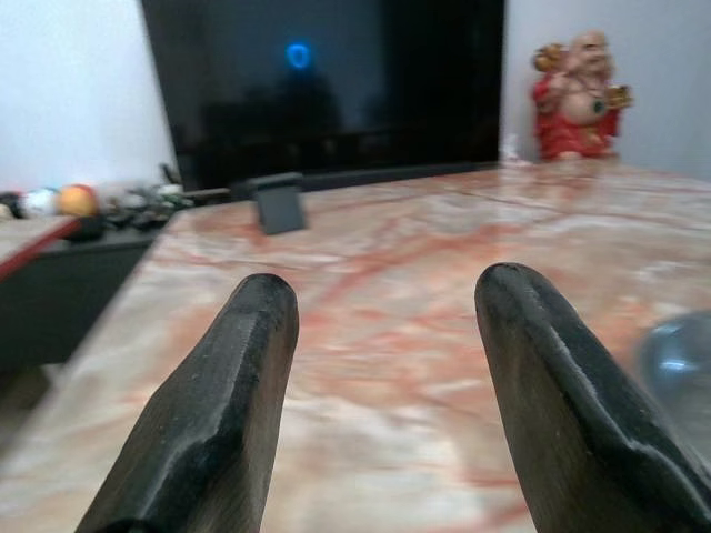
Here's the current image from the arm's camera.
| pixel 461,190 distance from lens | 0.804 m |
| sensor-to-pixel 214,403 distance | 0.060 m |
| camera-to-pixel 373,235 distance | 0.602 m |
